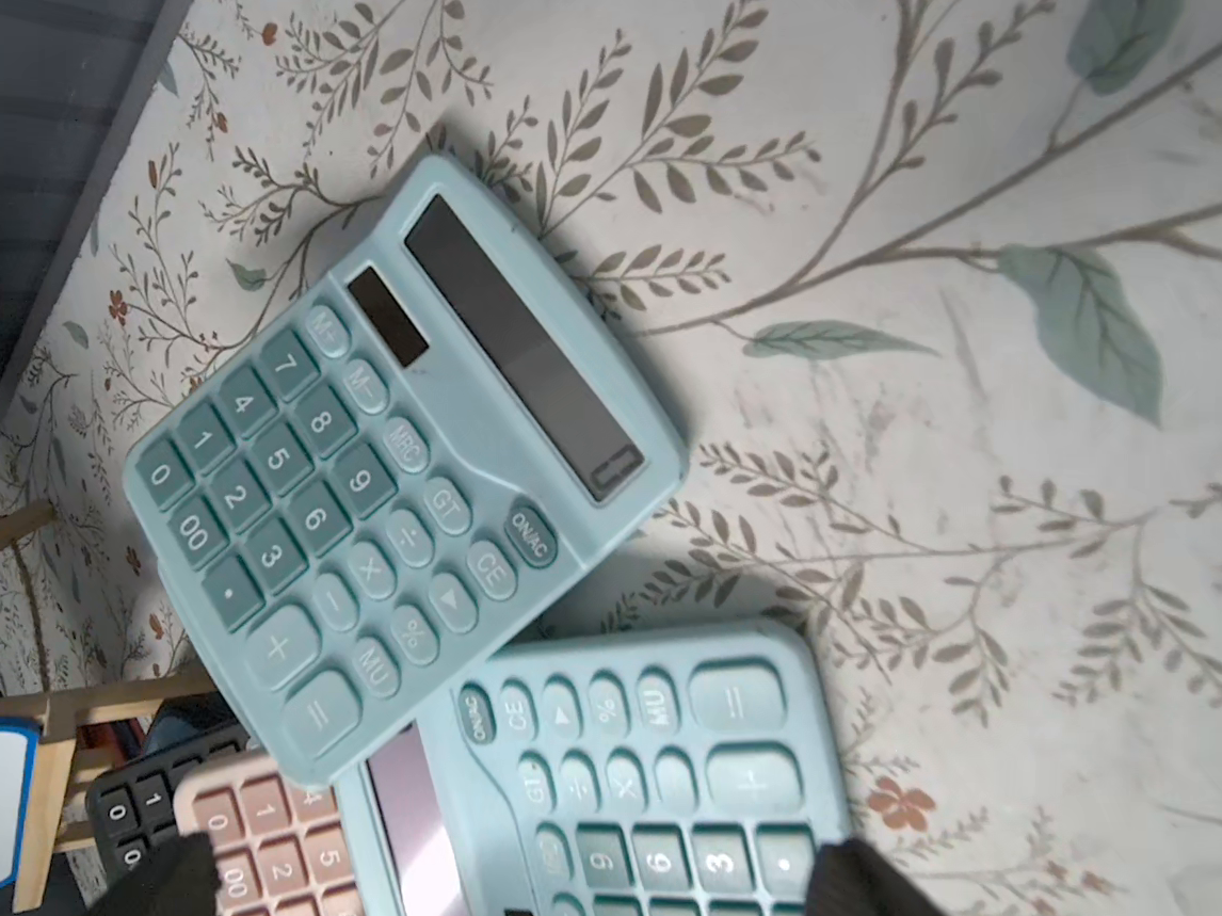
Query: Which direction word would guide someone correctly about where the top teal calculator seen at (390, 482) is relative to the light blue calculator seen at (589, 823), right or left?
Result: left
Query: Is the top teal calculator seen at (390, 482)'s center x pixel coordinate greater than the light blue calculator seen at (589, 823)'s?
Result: no
